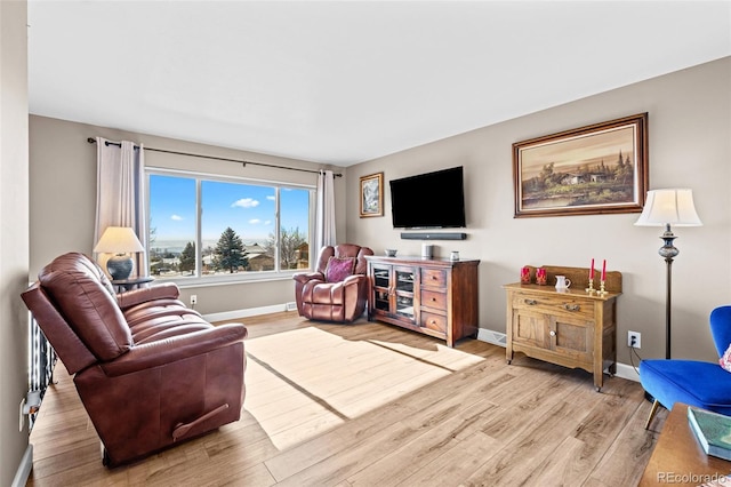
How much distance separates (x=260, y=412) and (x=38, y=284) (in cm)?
143

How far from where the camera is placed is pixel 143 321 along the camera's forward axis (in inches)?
96.1

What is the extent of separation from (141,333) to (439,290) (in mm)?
2743

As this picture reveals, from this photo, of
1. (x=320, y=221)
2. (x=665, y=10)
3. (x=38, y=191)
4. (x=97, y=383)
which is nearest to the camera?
(x=97, y=383)

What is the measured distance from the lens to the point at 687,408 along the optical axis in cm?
141

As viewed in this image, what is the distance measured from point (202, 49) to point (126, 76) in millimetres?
854

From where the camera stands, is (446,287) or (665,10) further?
(446,287)

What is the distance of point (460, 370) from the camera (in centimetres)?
287

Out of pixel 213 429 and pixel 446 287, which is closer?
pixel 213 429

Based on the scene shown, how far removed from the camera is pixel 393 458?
68.4 inches

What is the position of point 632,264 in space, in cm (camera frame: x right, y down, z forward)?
(218, 17, 269)

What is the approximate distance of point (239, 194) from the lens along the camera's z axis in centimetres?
491

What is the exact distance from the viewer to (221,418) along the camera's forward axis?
75.1 inches

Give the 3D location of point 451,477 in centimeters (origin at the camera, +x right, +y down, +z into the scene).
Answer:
(42, 113, 160)

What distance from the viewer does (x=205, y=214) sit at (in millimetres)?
4578

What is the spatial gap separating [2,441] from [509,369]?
10.3 ft

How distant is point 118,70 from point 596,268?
4.19m

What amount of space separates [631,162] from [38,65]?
460cm

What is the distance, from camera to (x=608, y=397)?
2.38m

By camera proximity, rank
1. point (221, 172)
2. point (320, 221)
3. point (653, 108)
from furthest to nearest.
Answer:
point (320, 221), point (221, 172), point (653, 108)

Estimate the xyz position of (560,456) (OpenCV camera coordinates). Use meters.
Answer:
(1.03, 1.13, 1.75)

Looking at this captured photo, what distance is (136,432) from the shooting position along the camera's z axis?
167cm
